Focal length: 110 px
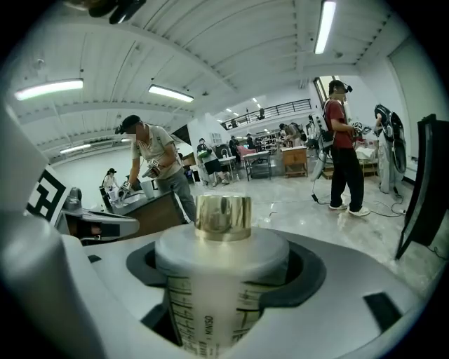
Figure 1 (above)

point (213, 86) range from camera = 2.32 m.
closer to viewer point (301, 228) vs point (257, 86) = Point (301, 228).
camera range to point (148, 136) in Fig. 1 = 0.94 m.
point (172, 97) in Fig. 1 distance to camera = 2.36 m.
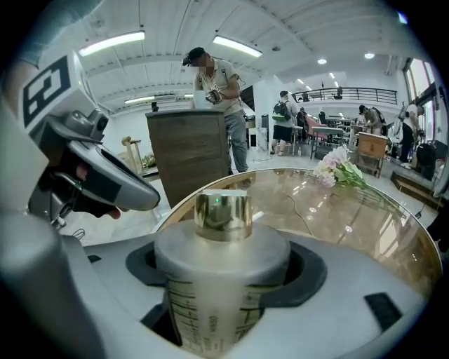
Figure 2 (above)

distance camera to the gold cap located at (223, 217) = 0.06 m.
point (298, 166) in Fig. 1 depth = 2.47 m.
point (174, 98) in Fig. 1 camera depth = 2.43 m.
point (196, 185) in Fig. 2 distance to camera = 0.70 m.
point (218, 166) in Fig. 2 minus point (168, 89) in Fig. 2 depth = -2.21 m.
